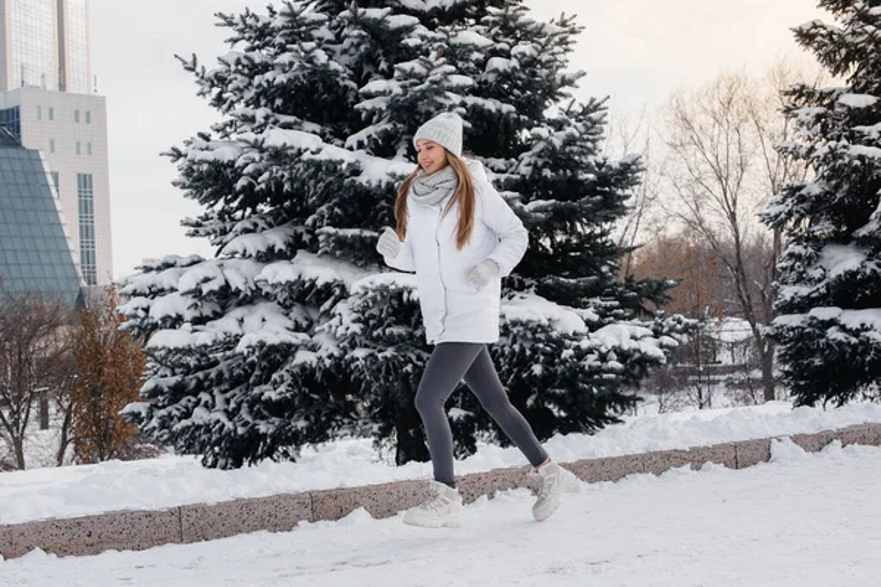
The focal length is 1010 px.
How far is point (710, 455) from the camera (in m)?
6.695
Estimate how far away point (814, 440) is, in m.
7.227
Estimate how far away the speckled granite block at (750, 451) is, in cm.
683.2
